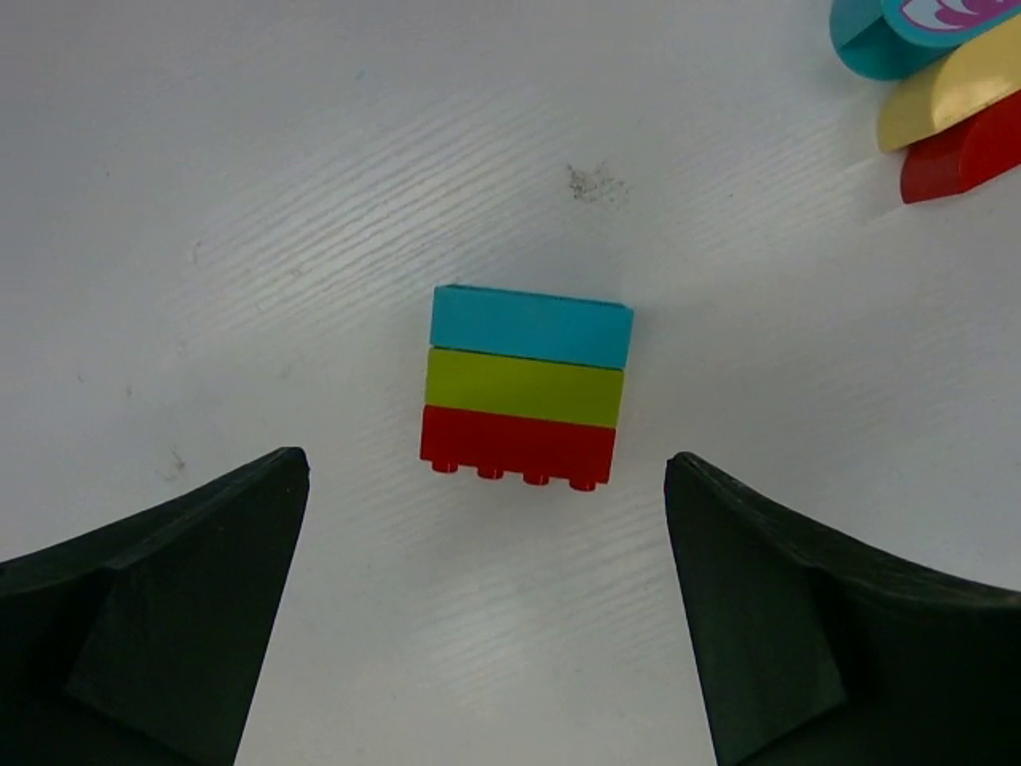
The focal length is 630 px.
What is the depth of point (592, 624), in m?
0.250
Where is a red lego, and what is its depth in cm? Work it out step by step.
Position in the image: (544, 450)
Edge pixels: (421, 437), (610, 461)
Size in the image = sqrt((610 - 421)^2 + (461 - 437)^2) = 191 px
True size: about 6.3 cm
Distance = focal length * true size / size in the image = 630 * 6.3 / 191 = 20.8 cm
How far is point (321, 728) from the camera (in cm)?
27.0
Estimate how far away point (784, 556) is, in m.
0.085
